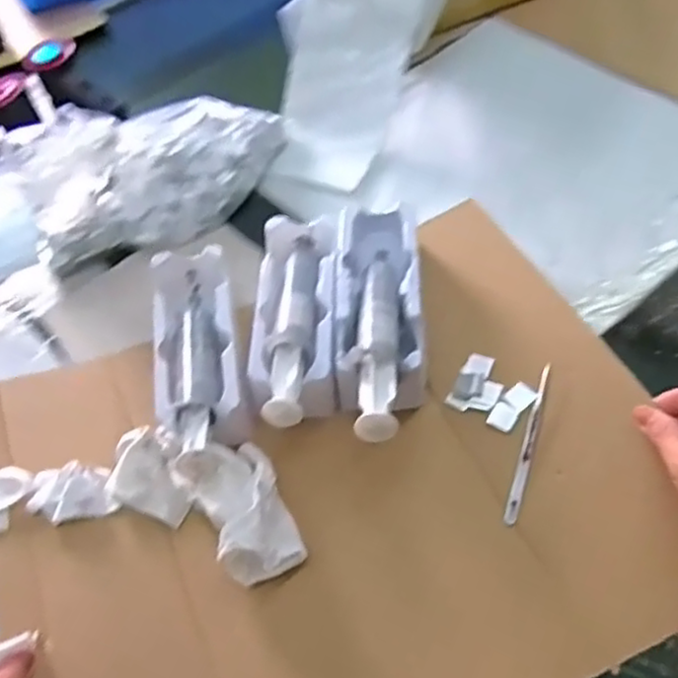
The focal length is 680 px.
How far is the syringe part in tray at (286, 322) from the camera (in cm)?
59.0
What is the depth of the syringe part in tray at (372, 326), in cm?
56.9
